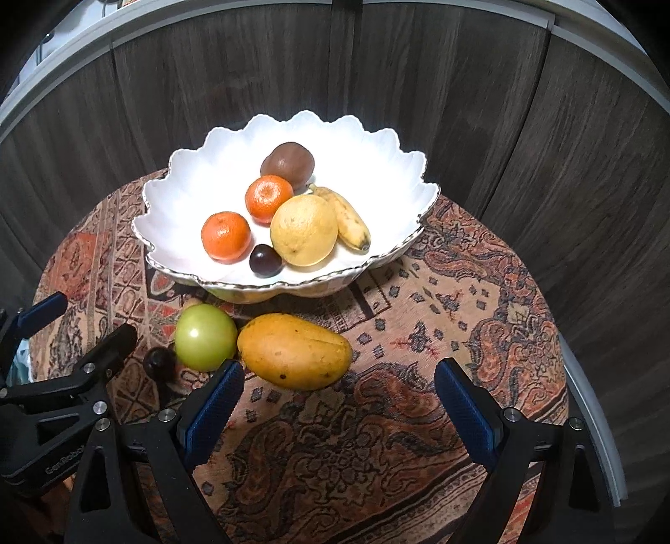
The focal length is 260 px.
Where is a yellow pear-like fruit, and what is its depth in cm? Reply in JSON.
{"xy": [303, 227], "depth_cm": 17.9}
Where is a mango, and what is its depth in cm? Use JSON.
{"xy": [287, 350], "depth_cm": 15.1}
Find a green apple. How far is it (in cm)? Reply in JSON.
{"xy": [205, 333], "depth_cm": 14.8}
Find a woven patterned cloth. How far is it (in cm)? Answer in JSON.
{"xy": [366, 458], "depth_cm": 14.2}
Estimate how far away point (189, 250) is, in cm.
21.0
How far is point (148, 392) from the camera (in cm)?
15.3
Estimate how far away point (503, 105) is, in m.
0.194
